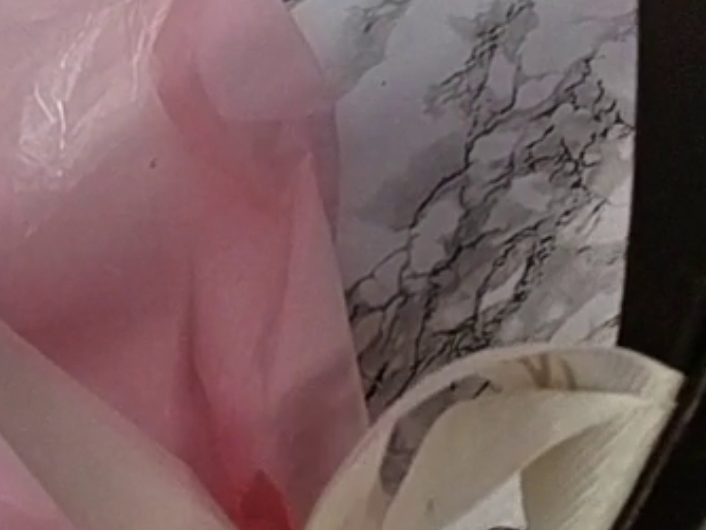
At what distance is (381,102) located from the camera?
0.29 m

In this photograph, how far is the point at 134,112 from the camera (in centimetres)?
20.0

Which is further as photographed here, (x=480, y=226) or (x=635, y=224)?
(x=480, y=226)

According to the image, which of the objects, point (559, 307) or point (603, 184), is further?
point (603, 184)

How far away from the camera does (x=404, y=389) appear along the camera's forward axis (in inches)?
8.22

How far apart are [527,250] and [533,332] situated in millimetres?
32

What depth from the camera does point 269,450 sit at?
0.469 feet

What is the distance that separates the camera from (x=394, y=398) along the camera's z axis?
0.21 metres

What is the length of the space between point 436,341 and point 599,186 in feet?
0.28

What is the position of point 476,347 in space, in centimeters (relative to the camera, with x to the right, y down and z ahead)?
(3.8, 2.5, 21.4)

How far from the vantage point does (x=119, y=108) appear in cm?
19.9

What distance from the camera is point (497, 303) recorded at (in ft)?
0.73

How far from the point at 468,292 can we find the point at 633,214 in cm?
15.8

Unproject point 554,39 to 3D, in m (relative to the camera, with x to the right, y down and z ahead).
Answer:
(0.090, -0.102, 0.302)

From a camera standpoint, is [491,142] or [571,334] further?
[491,142]

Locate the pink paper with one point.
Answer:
[96, 212]

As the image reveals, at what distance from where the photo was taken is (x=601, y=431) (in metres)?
0.07

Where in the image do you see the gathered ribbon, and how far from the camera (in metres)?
(455, 442), 0.077 metres

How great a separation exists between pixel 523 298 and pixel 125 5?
15.5 centimetres
